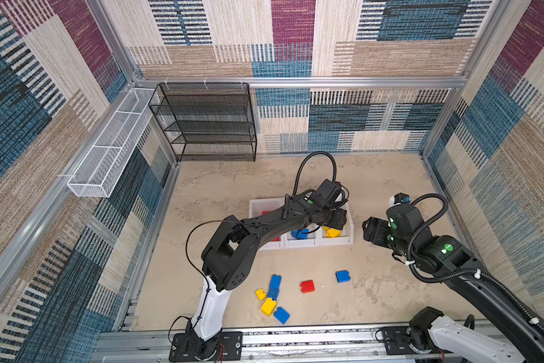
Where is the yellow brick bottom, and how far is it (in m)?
(268, 308), 0.794 m
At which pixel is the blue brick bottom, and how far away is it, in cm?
(281, 314), 80.2 cm
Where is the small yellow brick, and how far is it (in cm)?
(260, 294), 83.1 cm
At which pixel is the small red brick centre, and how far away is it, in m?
(306, 286), 0.850 m
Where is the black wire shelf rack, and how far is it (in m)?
(199, 121), 1.116 m
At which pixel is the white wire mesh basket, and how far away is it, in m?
(99, 171), 0.718 m
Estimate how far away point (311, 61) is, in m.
0.924
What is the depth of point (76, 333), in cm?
69.6
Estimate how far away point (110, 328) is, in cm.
81.7
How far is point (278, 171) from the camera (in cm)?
116.1
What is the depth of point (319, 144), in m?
1.237
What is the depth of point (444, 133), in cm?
111.5
